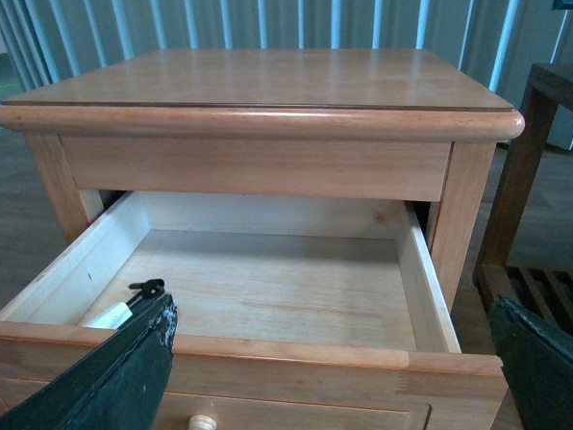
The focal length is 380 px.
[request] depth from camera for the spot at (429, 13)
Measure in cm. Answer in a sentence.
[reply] In camera coordinates, the spot at (429, 13) has a depth of 136.7 cm.
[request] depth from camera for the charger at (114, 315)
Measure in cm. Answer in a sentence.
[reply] In camera coordinates, the charger at (114, 315) has a depth of 34.2 cm.
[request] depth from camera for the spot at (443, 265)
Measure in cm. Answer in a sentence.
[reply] In camera coordinates, the spot at (443, 265) has a depth of 39.9 cm.
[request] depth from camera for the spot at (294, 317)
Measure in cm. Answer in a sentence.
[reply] In camera coordinates, the spot at (294, 317) has a depth of 38.5 cm.
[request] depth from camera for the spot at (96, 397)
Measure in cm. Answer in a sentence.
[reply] In camera coordinates, the spot at (96, 397) has a depth of 6.7 cm.
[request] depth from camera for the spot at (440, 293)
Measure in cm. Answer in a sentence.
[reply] In camera coordinates, the spot at (440, 293) has a depth of 30.9 cm.
